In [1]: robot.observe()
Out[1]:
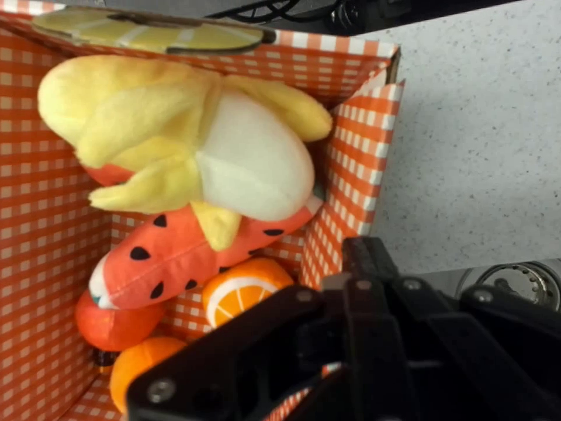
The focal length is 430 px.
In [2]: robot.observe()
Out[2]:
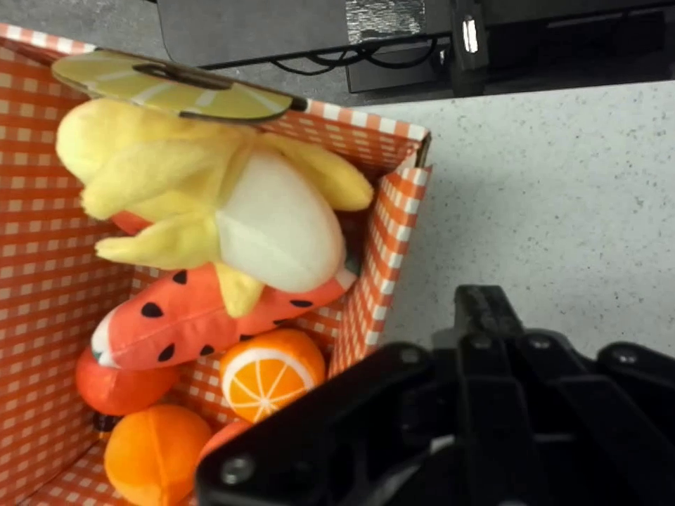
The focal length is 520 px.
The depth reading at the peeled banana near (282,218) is 21 cm.
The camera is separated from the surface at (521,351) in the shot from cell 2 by 12 cm.
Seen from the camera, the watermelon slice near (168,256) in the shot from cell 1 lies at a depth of 23 cm.
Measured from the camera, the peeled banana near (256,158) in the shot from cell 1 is 18 cm away.
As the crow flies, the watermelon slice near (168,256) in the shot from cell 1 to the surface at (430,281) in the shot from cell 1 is 17 cm.
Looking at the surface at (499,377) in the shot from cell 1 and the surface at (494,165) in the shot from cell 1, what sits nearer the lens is the surface at (499,377) in the shot from cell 1.
